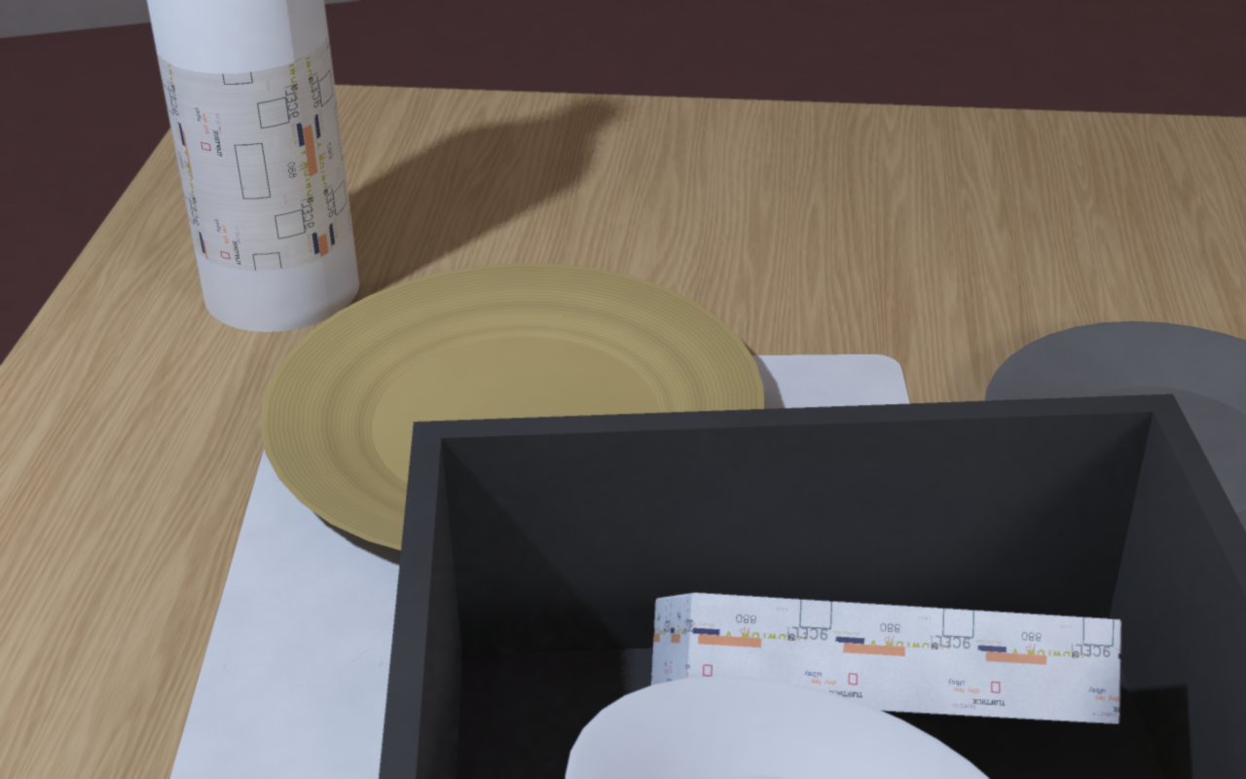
straight-line distance the spot at pixel <733, 243> to the spot at pixel <1229, 738> (metres) = 0.48
straight-line distance the box seen at <898, 654> to the spot at pixel <687, 735> (metres) = 0.09
straight-line distance the spot at pixel <1012, 574> to the spot at pixel <916, 455> (metres) = 0.08
straight-line distance the spot at pixel <795, 325> to the spot at pixel <1010, 93> (metres) = 2.36
